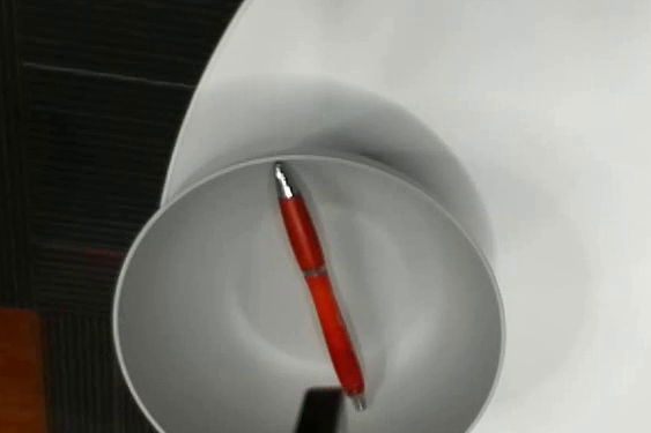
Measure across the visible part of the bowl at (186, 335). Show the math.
Actual size: about 17.5 cm
Edges: (116, 289), (505, 350)
Size in the image = sqrt((505 - 116)^2 + (350 - 289)^2) = 394 px
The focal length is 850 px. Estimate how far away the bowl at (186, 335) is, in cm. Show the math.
Depth = focal length * actual size / size in the image = 850 * 17.5 / 394 = 37.8 cm
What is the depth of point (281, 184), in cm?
38.8
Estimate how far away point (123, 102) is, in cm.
107.6
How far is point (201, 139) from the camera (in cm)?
39.6
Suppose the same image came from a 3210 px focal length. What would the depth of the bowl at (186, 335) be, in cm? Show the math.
Depth = focal length * actual size / size in the image = 3210 * 17.5 / 394 = 142.6 cm
